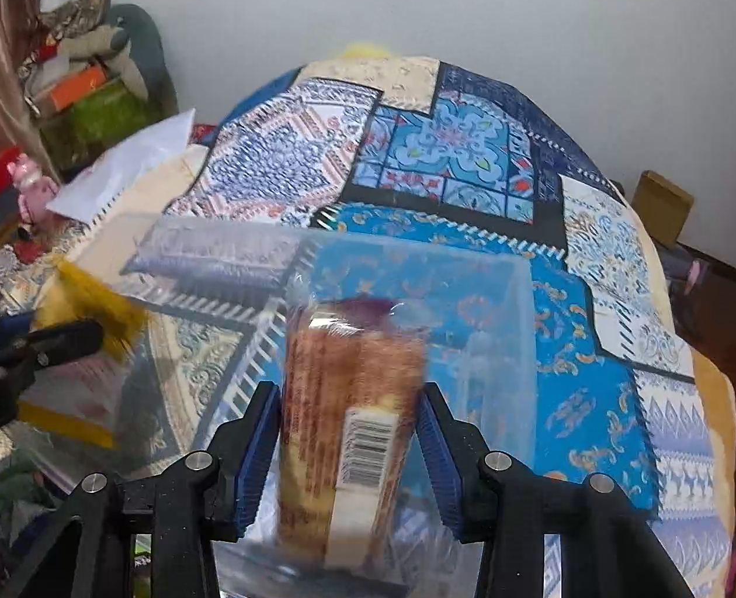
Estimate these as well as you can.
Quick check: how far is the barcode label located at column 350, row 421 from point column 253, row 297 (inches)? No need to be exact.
6 in
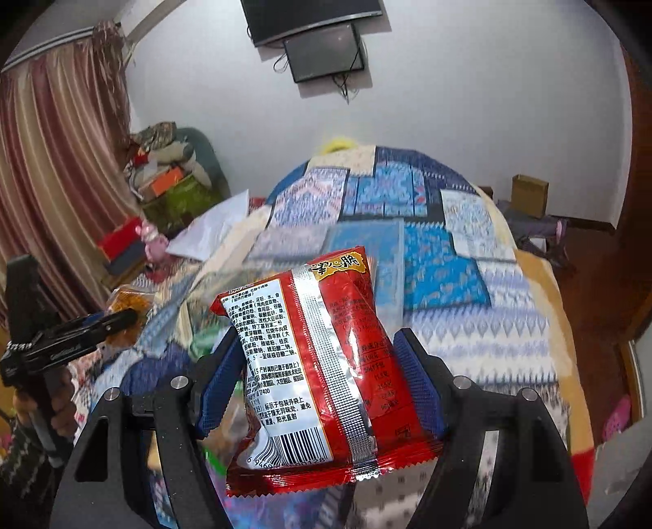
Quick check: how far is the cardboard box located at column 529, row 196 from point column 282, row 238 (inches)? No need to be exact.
48 in
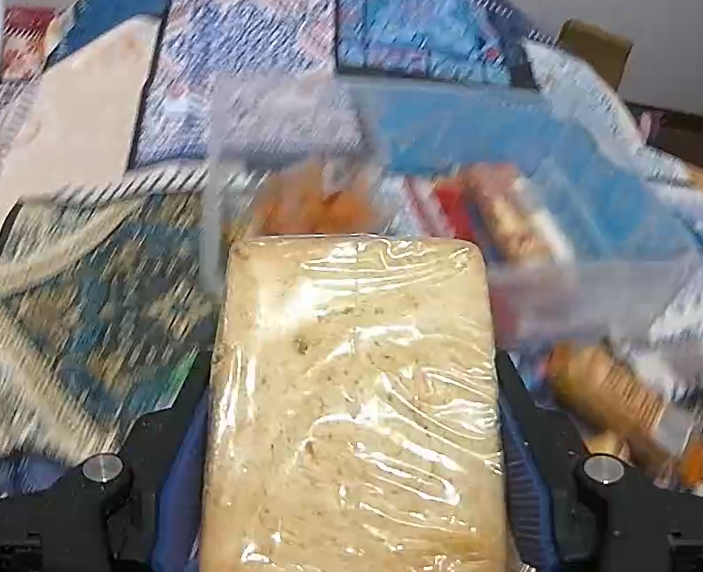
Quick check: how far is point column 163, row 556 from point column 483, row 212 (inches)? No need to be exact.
12 in
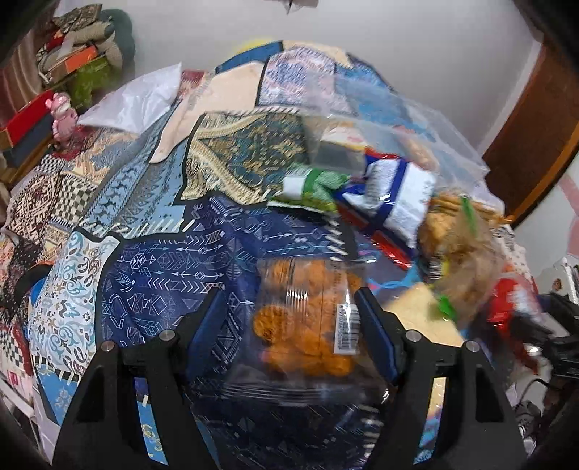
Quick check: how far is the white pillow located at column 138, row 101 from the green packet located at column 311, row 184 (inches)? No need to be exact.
31 in
